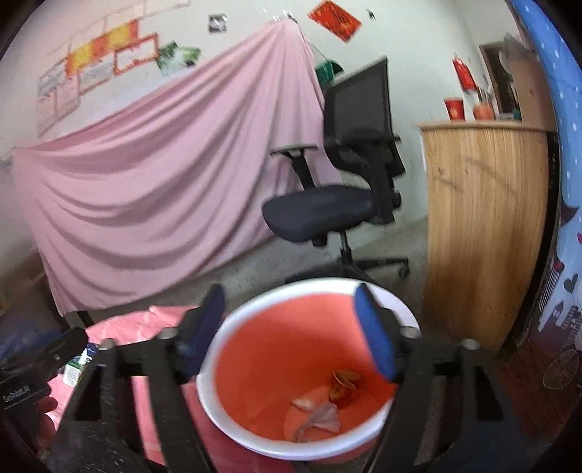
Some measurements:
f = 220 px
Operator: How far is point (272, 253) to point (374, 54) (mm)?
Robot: 1550
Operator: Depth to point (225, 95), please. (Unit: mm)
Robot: 926
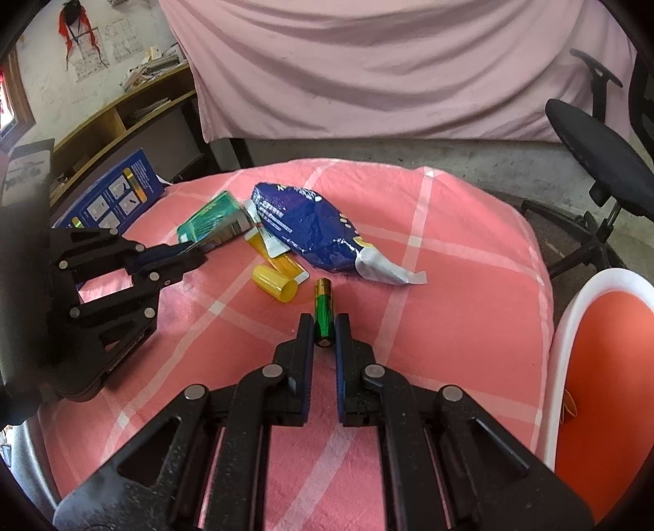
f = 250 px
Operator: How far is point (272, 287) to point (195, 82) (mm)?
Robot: 1123
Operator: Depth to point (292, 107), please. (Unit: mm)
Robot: 863
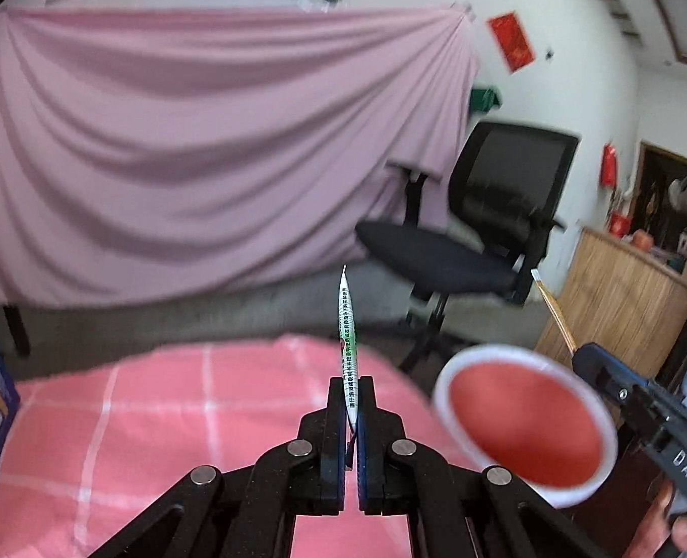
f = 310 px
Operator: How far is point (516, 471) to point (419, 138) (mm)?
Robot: 1104
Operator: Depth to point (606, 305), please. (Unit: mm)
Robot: 609
